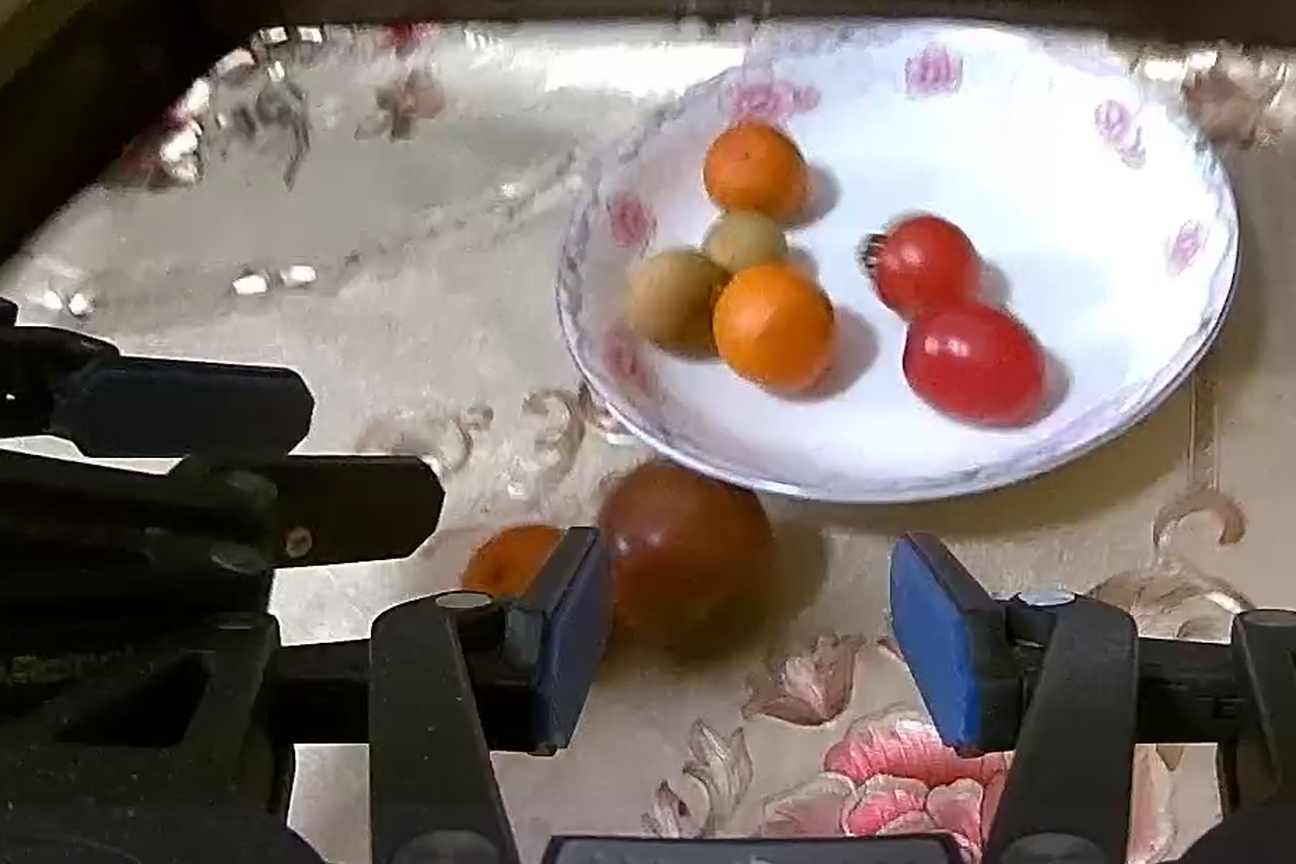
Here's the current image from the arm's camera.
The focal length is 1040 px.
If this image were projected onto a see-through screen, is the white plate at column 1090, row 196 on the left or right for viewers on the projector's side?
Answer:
Right.
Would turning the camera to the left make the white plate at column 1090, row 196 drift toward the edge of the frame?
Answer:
Yes.
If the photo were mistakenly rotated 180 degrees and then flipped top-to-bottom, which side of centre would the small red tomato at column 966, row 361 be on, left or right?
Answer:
Left.
